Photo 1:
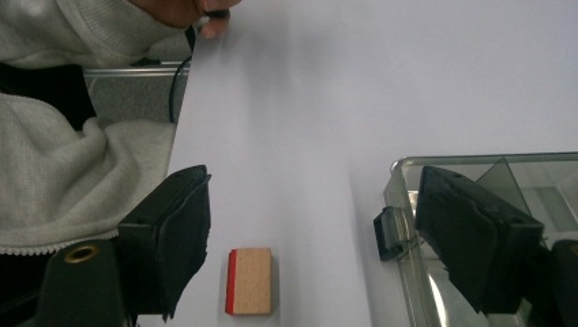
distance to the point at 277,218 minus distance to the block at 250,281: 0.035 m
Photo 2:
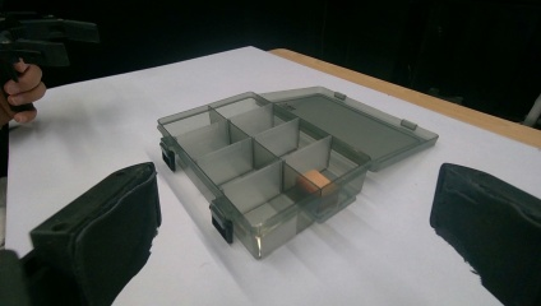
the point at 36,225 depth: 0.244 m
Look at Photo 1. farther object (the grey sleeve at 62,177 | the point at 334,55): the point at 334,55
